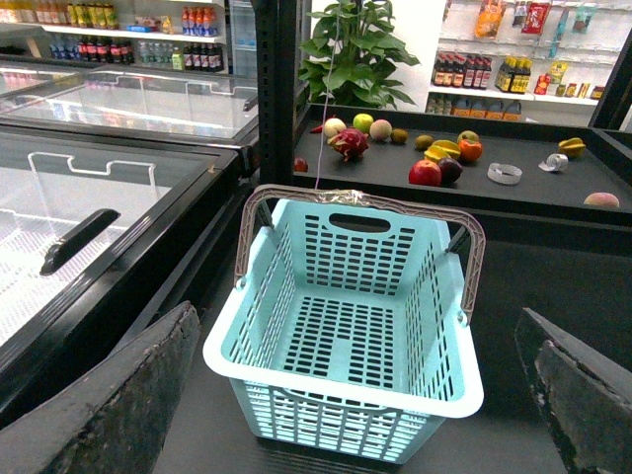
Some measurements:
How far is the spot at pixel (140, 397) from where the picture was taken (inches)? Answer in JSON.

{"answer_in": 3.0}

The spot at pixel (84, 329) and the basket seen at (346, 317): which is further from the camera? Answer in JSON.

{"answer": "basket seen at (346, 317)"}

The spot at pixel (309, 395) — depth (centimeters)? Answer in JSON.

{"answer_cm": 44.5}

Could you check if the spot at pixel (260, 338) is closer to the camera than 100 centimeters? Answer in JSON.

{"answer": true}

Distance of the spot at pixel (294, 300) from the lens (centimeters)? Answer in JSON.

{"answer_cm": 77.6}

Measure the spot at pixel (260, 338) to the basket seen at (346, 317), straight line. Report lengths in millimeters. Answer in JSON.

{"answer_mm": 226}

